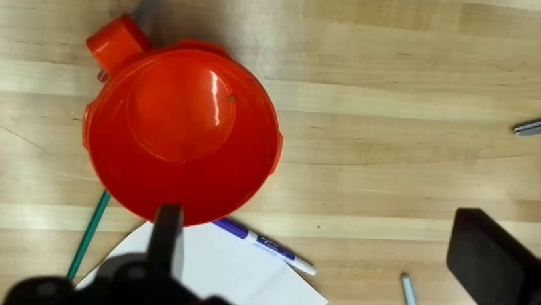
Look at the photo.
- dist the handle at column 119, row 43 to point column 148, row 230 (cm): 19.5
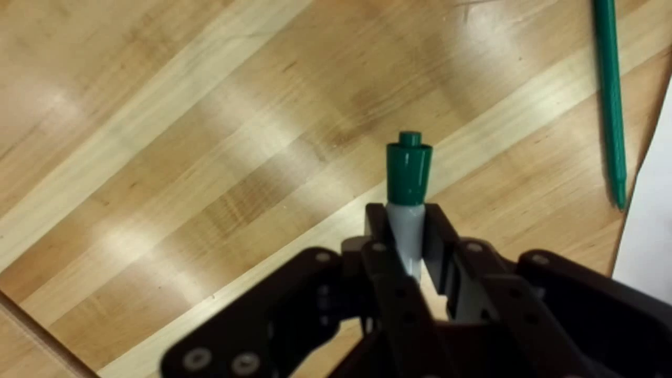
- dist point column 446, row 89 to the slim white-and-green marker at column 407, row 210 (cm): 9.5
